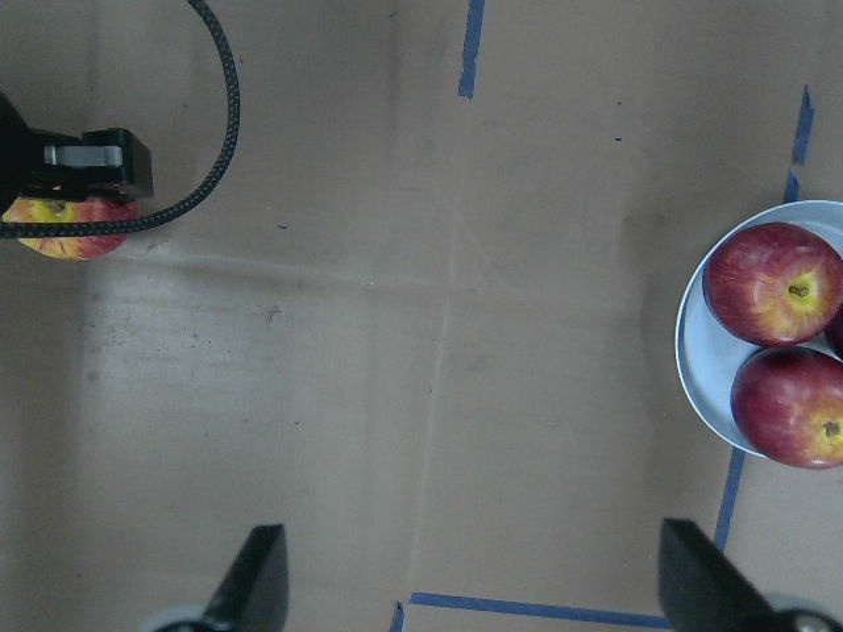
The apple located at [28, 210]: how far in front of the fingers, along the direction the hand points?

About 209 mm.

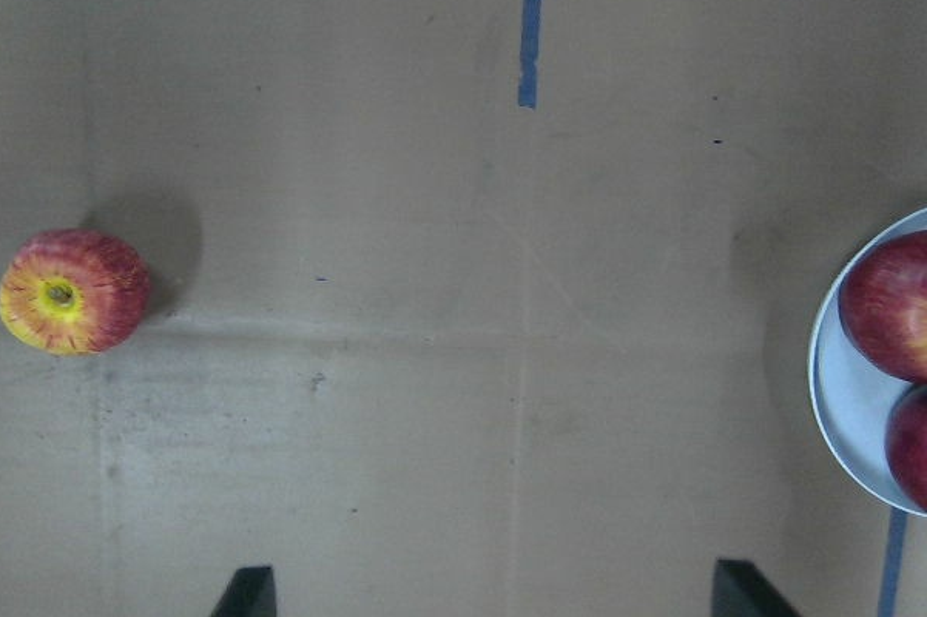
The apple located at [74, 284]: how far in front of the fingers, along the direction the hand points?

About 210 mm.

